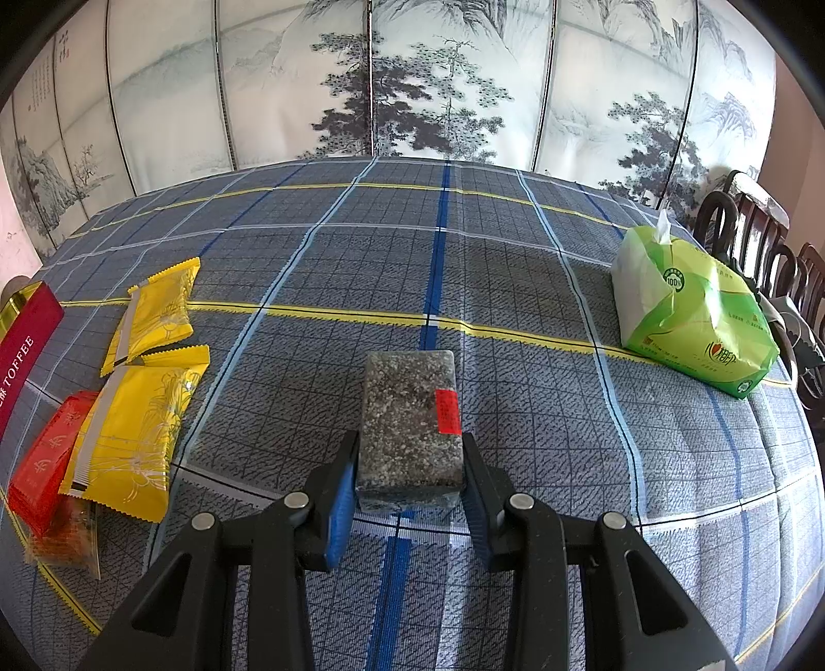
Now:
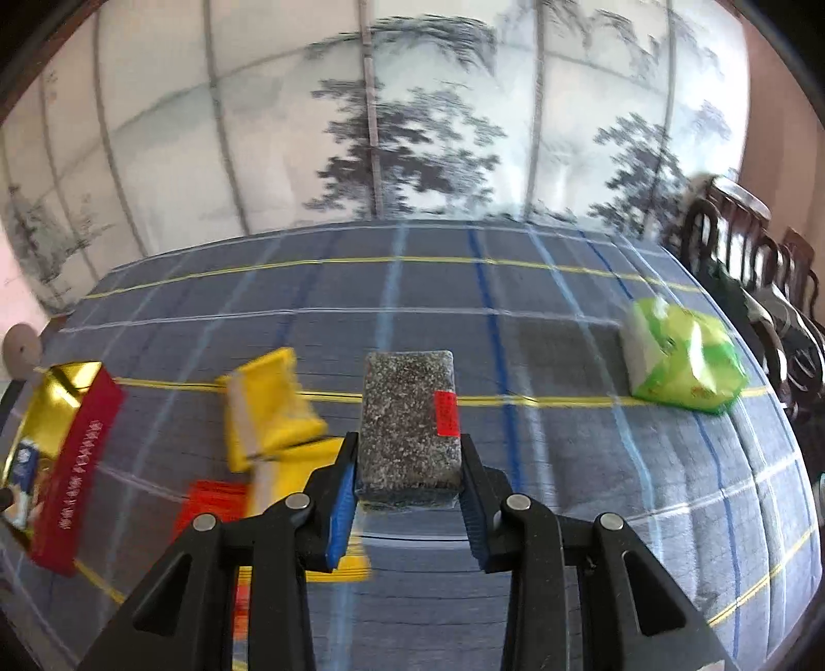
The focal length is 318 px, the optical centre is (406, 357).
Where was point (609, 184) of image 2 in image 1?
[621, 161]
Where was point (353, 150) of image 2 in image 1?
[349, 103]
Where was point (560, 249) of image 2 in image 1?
[550, 192]
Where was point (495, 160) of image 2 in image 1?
[499, 123]
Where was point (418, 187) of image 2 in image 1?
[415, 144]
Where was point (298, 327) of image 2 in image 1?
[221, 242]
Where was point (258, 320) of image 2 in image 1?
[191, 239]
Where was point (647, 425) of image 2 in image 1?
[642, 388]
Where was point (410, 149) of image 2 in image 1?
[408, 105]
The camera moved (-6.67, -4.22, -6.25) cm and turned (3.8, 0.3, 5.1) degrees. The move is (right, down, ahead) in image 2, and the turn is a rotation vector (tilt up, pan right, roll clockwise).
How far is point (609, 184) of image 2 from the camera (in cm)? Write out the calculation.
Same point in image 1: (621, 161)
Lens distortion: too large to triangulate
Depth by eye ≈ 79.2 cm
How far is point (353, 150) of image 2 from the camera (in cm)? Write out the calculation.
Same point in image 1: (349, 103)
Lens distortion: too large to triangulate
Depth by eye ≈ 75.2 cm
